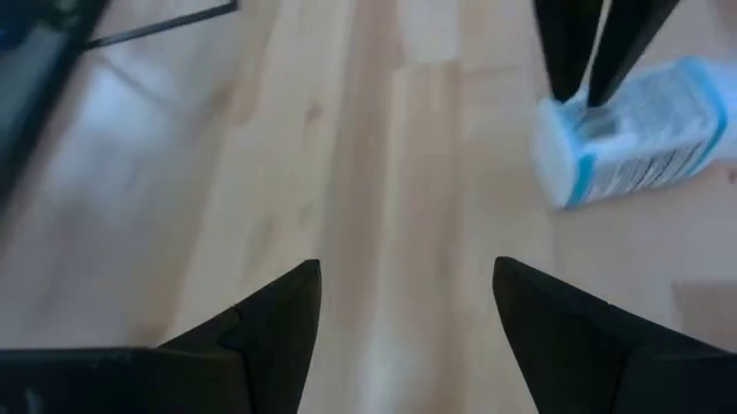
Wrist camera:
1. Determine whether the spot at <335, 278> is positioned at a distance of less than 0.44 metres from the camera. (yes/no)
Yes.
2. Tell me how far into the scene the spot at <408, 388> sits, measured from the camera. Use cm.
About 17.1 centimetres.
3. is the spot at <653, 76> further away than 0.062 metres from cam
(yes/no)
Yes.
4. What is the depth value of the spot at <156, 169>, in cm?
About 28.7 centimetres.
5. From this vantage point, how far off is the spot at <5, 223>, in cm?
About 32.0 centimetres.
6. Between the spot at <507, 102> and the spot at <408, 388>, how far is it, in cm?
About 16.3 centimetres.
